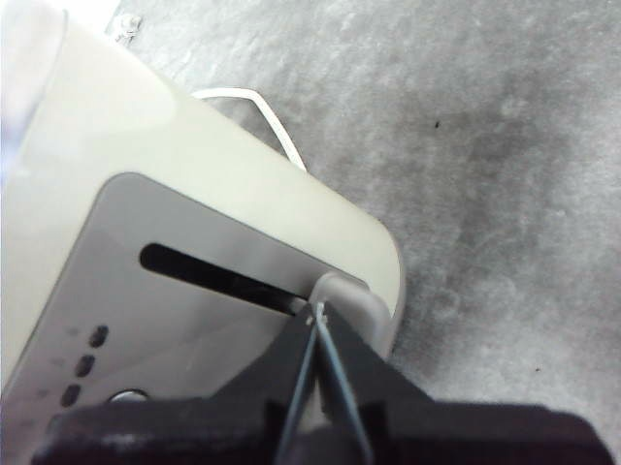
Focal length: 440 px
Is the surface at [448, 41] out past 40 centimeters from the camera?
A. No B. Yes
A. No

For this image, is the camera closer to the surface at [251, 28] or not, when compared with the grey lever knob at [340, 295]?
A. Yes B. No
B. No

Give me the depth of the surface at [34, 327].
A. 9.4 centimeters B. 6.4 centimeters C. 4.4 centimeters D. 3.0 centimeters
A. 9.4 centimeters

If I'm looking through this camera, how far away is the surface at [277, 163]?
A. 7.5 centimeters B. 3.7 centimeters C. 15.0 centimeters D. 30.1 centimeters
C. 15.0 centimeters

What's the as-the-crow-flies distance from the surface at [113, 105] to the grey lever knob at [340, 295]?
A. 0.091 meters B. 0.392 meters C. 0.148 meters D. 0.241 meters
A. 0.091 meters

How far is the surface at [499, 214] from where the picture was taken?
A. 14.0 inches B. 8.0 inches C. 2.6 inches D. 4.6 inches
B. 8.0 inches

